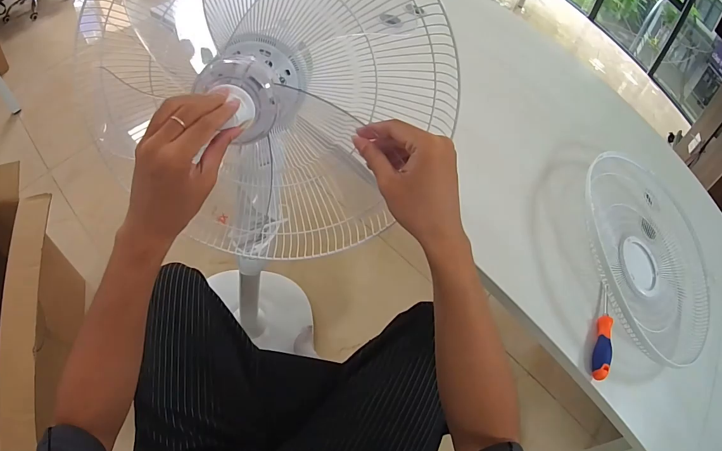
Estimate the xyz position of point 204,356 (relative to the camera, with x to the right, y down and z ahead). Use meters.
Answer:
(-0.243, 0.215, 0.565)

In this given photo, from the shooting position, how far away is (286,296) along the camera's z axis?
1222 mm

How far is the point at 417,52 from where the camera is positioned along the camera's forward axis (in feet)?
1.23

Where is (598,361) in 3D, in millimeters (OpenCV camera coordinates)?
(385, 206, 500)

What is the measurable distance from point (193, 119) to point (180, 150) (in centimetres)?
3.4

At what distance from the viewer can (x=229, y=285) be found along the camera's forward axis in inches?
42.34

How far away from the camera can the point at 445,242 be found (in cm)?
33.7

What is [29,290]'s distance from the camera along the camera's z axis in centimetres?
57.4

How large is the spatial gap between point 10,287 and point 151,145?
2.184 ft

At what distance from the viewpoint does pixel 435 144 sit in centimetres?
32.4

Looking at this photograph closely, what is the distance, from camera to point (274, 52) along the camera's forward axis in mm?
398

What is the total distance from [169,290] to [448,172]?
1.717ft

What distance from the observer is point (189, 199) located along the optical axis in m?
0.29

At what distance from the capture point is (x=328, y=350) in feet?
4.06

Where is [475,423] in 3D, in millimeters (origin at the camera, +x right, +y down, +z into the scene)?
(123, 193, 342)
